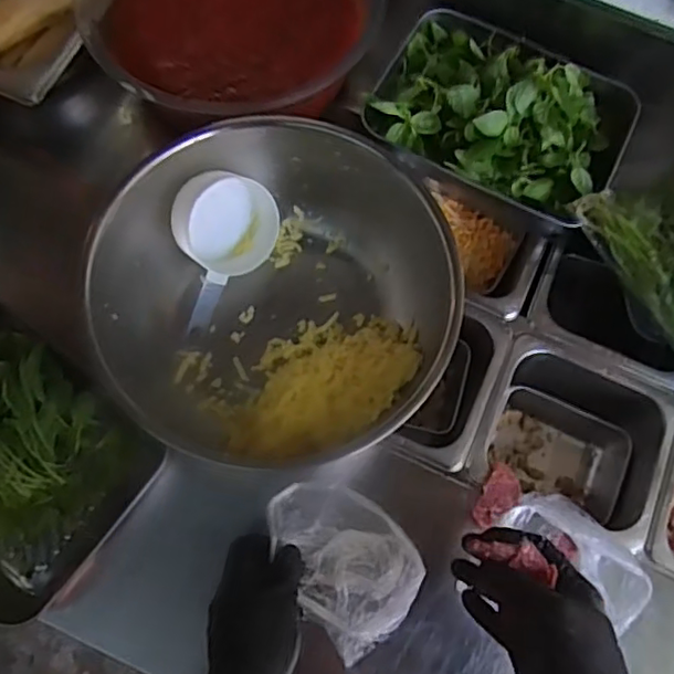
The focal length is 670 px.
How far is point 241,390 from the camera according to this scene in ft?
2.056

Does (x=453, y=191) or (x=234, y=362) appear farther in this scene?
(x=453, y=191)

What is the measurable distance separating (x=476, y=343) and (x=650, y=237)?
186 millimetres

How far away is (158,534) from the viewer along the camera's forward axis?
0.629 metres

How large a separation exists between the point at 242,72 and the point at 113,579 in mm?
505

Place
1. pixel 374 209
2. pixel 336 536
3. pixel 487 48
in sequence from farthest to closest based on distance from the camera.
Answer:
pixel 487 48 → pixel 374 209 → pixel 336 536

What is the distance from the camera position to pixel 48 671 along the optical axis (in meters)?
1.252

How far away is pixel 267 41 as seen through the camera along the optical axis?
2.262 ft

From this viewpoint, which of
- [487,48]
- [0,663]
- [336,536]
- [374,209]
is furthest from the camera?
[0,663]

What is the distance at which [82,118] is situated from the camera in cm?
77.4

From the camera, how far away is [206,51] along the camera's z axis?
0.684 m

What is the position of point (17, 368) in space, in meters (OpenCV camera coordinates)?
(-0.281, 0.028, 0.585)

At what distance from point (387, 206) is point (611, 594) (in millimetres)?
393

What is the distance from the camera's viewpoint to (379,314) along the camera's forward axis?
2.134 feet

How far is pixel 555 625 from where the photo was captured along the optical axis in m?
0.453

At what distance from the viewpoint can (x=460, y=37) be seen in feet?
2.368

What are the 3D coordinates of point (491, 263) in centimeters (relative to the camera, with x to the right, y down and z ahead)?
(17.4, -8.3, 75.3)

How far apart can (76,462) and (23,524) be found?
0.065 m

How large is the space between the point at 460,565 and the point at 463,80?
479 millimetres

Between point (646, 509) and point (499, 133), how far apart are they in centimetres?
39.0

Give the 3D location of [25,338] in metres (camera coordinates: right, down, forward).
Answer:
(-0.281, 0.001, 0.603)

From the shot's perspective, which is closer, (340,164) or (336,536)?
(336,536)

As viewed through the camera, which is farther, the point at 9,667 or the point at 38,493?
the point at 9,667
